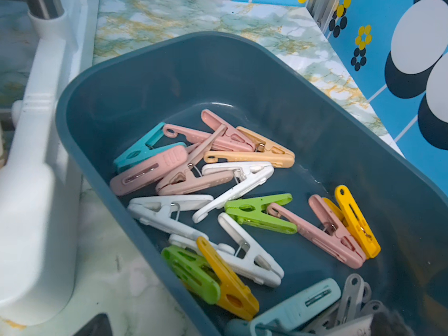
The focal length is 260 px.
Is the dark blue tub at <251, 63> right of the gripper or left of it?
right

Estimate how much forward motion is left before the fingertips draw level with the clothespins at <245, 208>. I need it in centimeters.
10.9

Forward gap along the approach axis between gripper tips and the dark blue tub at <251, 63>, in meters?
0.194

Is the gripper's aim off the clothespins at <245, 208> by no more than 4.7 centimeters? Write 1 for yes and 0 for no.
1

